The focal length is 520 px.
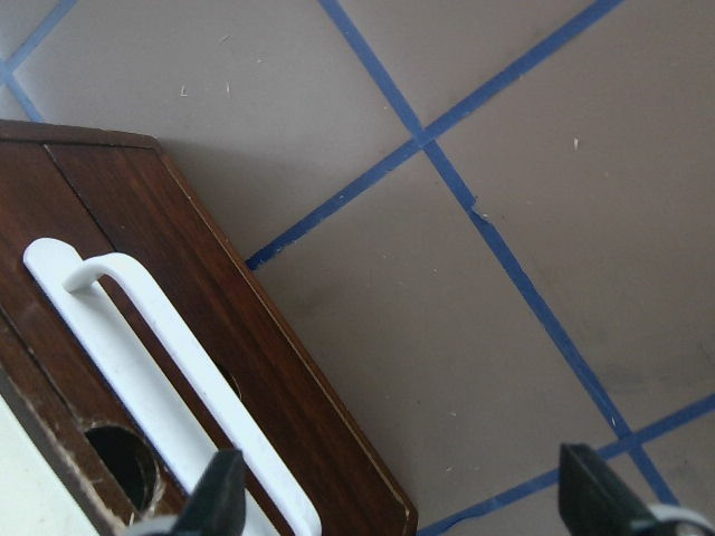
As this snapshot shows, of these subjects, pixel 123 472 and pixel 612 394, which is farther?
pixel 612 394

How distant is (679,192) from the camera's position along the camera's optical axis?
0.311 metres

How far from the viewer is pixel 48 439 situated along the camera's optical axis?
18.8 centimetres

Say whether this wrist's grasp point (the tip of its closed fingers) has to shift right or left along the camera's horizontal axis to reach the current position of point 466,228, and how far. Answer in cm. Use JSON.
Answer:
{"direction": "right", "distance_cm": 5.9}

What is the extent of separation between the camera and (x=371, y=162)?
1.151ft

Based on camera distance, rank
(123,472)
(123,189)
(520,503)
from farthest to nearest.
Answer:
(520,503)
(123,189)
(123,472)

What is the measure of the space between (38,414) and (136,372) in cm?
4.8

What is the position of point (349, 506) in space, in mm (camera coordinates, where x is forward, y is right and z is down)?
(319, -6, 146)

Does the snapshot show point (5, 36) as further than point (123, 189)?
Yes

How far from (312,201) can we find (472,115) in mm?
121

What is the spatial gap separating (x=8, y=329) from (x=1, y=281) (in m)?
0.023

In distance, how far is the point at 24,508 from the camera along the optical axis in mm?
174

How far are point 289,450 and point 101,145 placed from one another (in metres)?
0.217

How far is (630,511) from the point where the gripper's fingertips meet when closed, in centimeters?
6.8

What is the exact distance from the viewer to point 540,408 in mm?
354

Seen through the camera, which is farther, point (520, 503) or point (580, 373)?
point (520, 503)

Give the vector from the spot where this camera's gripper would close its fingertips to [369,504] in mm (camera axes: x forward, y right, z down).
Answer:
(180, -5, 96)

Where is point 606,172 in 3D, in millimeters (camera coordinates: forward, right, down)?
(319, 152, -60)

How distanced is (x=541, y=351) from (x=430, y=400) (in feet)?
0.277

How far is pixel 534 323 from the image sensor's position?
345 mm

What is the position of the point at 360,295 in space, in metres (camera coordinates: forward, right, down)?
(0.369, 0.001, 0.018)

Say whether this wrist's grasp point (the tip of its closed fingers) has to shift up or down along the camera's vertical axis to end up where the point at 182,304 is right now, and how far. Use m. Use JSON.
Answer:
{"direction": "up", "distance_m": 0.038}

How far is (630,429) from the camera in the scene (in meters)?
0.343

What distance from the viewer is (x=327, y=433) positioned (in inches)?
13.60

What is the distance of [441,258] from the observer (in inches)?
13.84

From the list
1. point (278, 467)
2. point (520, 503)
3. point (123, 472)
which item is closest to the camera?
point (123, 472)

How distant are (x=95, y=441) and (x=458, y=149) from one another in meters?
0.259
